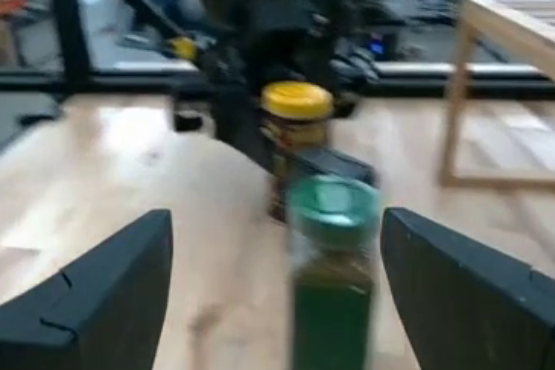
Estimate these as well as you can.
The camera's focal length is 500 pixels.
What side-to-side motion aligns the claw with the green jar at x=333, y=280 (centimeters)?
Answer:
3.7 right
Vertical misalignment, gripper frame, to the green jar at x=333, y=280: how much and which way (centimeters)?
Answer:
8.1 down
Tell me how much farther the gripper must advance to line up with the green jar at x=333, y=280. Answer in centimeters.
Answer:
10.0
